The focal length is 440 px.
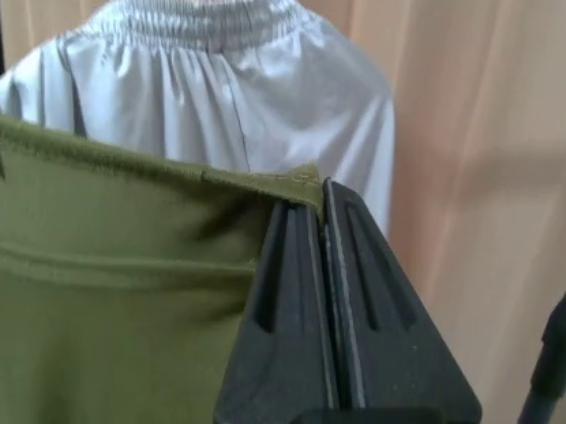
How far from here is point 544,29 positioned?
47.4 cm

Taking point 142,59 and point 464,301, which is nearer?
point 142,59

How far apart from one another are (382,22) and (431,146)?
166 millimetres

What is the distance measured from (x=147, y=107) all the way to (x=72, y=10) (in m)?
0.347

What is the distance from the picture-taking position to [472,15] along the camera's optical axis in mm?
496

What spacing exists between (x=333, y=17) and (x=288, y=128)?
0.193 meters

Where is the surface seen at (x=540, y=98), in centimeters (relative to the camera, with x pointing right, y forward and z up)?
(29.5, 50.0, 13.0)

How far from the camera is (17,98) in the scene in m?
0.399

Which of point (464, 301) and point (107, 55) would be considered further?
point (464, 301)

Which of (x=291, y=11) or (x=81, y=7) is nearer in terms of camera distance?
(x=291, y=11)

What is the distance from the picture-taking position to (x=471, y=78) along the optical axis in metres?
0.521

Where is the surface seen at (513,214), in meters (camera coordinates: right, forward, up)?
(0.294, 0.558, -0.003)

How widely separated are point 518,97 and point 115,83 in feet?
1.447

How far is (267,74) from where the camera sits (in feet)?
1.459

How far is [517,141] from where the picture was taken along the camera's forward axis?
20.74 inches

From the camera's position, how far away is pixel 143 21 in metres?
0.414

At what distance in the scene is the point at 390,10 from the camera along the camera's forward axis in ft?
1.724

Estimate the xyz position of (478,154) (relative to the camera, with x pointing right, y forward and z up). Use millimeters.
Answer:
(245, 551, 72)

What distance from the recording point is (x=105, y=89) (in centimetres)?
40.8

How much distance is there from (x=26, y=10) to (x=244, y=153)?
18.88 inches

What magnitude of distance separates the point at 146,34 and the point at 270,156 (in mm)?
167
